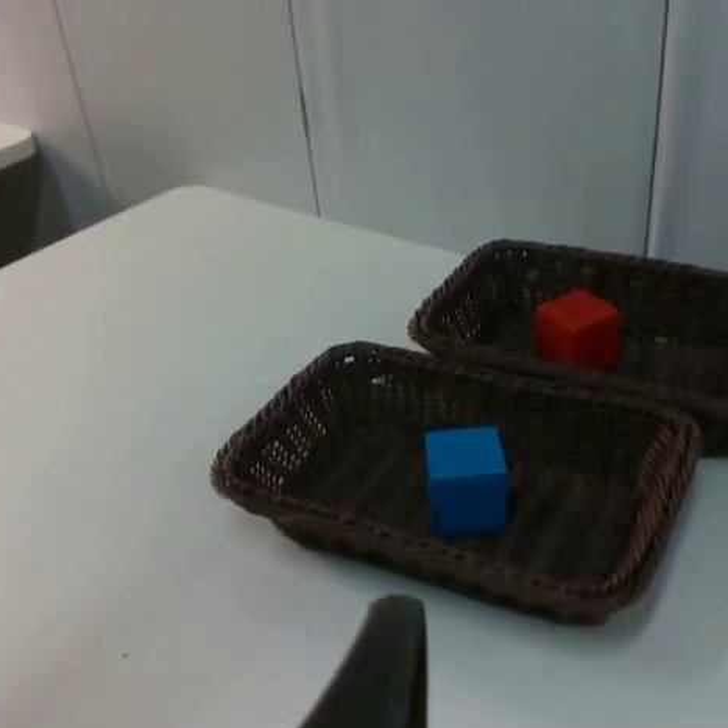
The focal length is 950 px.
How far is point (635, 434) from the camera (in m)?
0.646
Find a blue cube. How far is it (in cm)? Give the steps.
Pixel: (466, 463)
Edges: (463, 430), (472, 532)
Size in pixels = √((472 - 463)² + (532 - 430)²) = 102 px
Actual size ≈ 6.8 cm
Distance = focal length × actual size / size in pixels = 950 × 6.8 / 102 = 63.3 cm
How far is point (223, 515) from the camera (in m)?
0.676
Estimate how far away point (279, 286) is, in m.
0.957
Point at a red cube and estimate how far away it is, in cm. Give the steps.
Pixel: (577, 326)
Edges: (535, 330), (621, 330)
Size in pixels = 621 - 535 = 86 px
Actual size ≈ 6.6 cm
Distance = focal length × actual size / size in pixels = 950 × 6.6 / 86 = 72.9 cm
